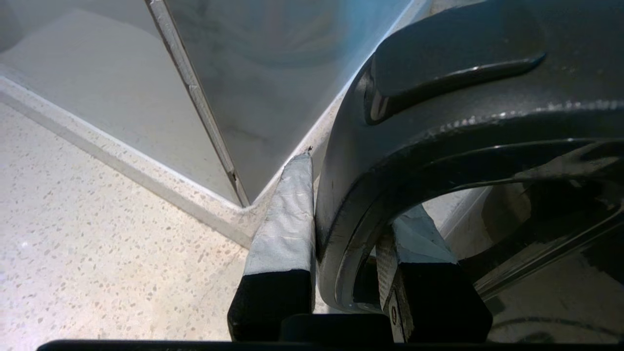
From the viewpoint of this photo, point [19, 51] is 255 millimetres away.
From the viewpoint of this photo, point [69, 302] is 249 millimetres away.
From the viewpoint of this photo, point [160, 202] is 299 millimetres away.
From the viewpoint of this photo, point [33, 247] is 277 millimetres away.
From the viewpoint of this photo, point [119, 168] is 308 millimetres away.
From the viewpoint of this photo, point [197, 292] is 251 millimetres away.
